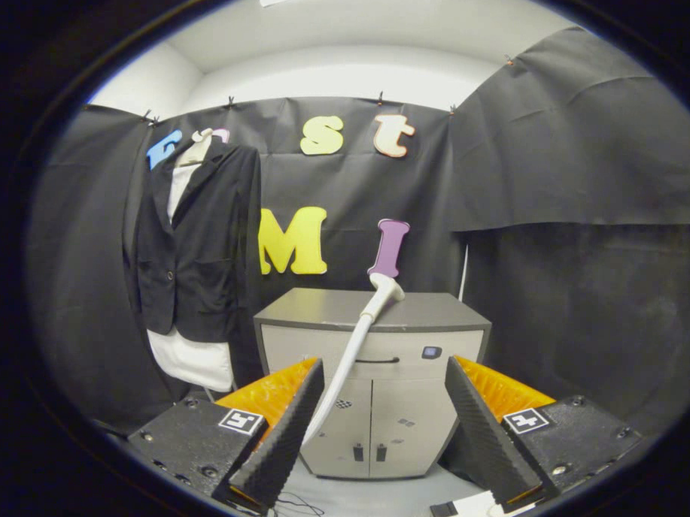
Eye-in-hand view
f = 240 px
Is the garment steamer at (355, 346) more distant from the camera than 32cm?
yep
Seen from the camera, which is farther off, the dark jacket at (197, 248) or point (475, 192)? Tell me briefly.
Farther: point (475, 192)
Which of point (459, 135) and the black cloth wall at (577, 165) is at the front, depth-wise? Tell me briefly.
The black cloth wall at (577, 165) is nearer the lens.
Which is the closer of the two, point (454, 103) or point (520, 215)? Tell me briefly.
Point (520, 215) is the nearer one.
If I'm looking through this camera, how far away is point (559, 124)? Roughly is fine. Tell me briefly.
About 30cm from the camera.
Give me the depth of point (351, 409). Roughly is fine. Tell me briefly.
Looks like 50cm.
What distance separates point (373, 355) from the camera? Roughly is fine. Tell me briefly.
It's 47cm away.
